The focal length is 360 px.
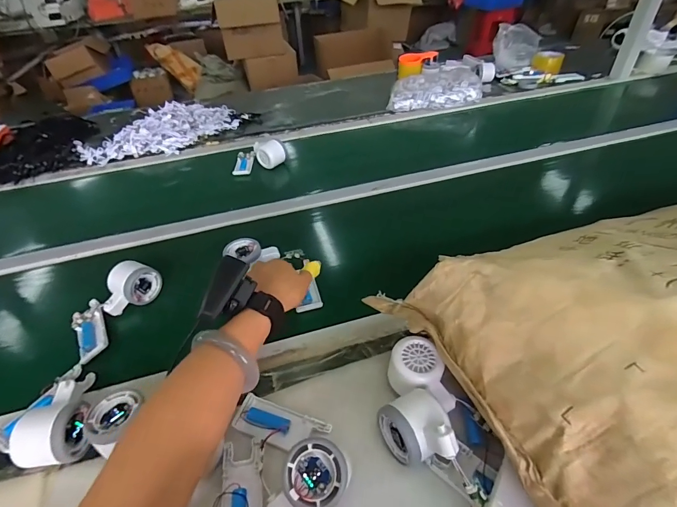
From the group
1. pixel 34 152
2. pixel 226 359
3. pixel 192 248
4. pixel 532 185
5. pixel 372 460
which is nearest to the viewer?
pixel 226 359

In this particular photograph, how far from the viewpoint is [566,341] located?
0.27 m

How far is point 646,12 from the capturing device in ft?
3.40

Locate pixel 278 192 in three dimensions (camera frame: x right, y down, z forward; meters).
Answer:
(-0.144, -0.148, 0.881)

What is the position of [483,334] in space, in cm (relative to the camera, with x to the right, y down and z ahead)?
(12.3, 6.8, 30.9)

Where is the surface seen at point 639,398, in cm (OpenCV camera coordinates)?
(18.5, 8.9, 22.4)

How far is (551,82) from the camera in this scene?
46.35 inches

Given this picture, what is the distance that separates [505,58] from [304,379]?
1.37m

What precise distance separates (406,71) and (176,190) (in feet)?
2.94

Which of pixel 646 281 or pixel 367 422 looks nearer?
pixel 646 281

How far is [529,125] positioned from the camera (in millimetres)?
1369

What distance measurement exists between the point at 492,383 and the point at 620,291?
119mm

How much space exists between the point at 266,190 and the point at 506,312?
0.68 m

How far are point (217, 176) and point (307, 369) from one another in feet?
1.87

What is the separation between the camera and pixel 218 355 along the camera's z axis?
31.4 centimetres

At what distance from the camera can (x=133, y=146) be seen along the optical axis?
0.95 m

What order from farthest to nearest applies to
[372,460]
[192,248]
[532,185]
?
[532,185] → [192,248] → [372,460]

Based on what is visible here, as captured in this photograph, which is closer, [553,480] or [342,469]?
[553,480]

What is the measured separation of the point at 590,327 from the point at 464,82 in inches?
38.46

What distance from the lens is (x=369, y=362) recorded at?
1.447ft

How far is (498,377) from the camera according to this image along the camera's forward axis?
0.975 feet

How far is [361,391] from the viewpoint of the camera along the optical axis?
428 mm

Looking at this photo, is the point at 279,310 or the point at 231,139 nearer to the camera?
the point at 279,310
